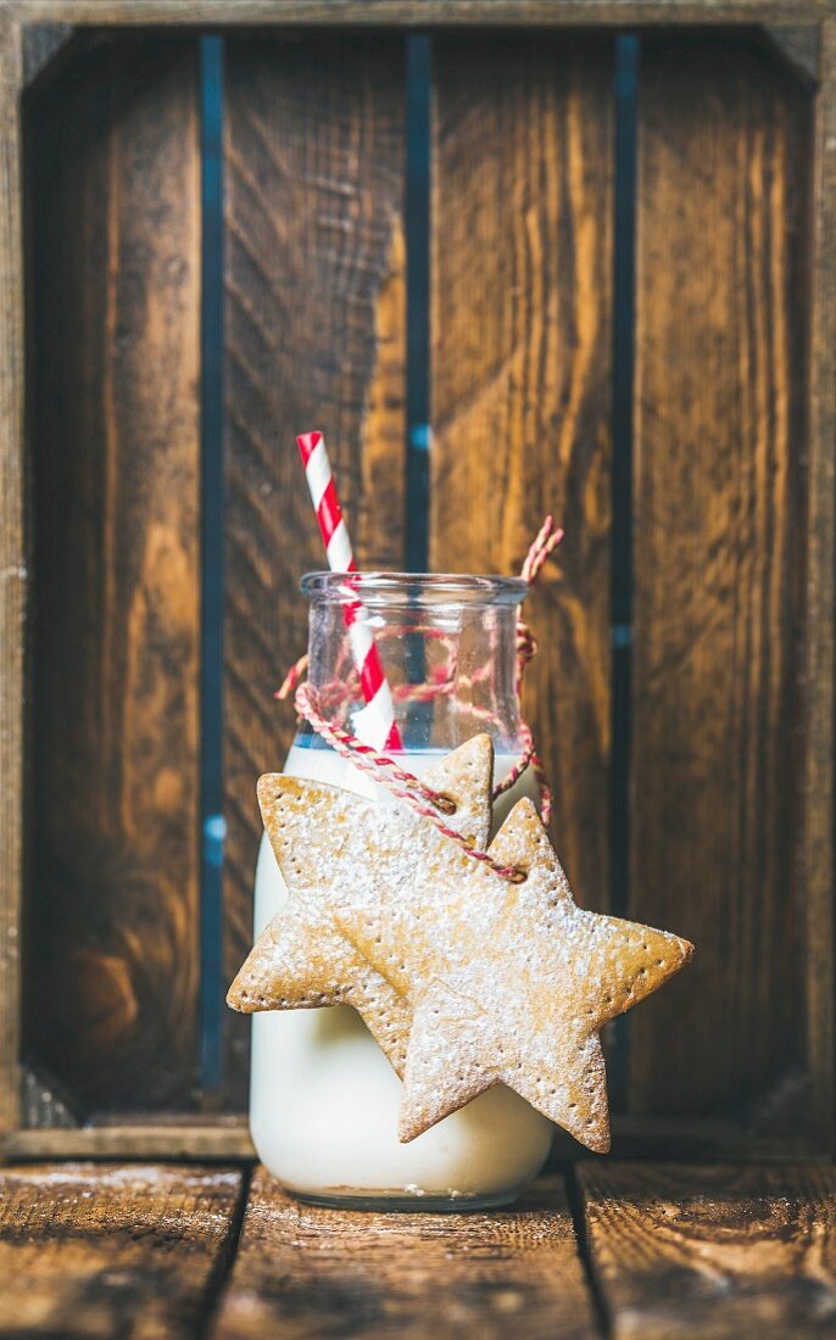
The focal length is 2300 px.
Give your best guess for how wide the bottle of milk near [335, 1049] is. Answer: The bottle of milk near [335, 1049]: about 6.7 cm.
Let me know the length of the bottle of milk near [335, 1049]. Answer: 14.2 cm end to end.
